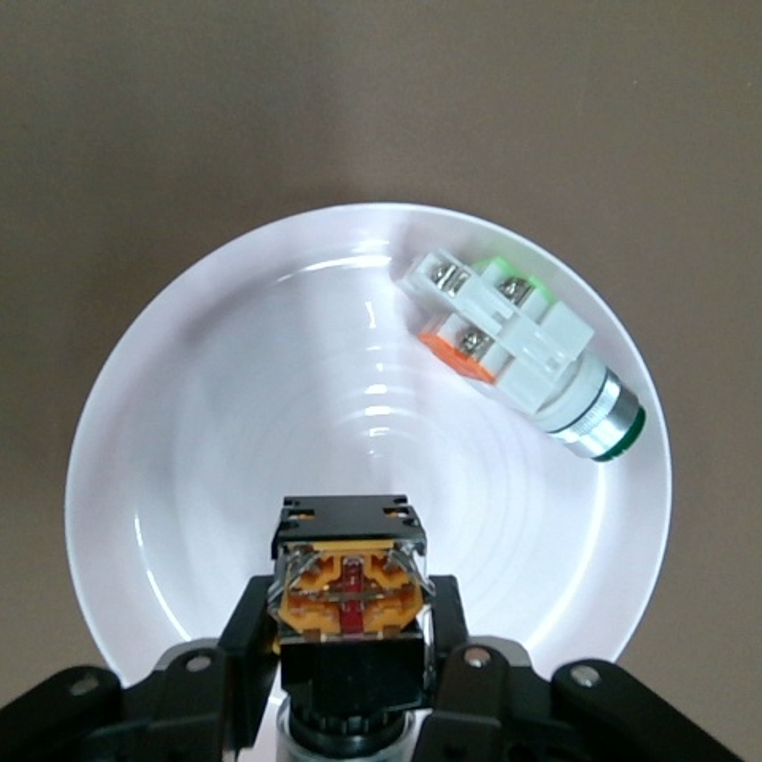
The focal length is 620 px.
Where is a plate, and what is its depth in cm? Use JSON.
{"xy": [273, 377], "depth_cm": 19.1}
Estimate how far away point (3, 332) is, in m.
0.180
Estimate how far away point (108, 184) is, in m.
0.179
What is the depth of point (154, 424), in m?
0.184
